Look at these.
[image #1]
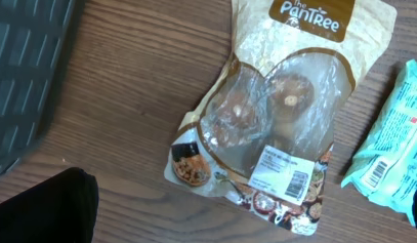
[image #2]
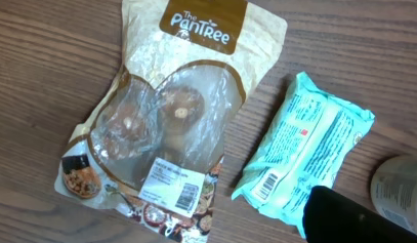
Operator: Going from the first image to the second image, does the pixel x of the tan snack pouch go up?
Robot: no
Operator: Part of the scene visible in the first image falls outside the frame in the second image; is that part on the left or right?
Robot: left
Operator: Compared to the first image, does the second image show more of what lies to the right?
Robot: yes
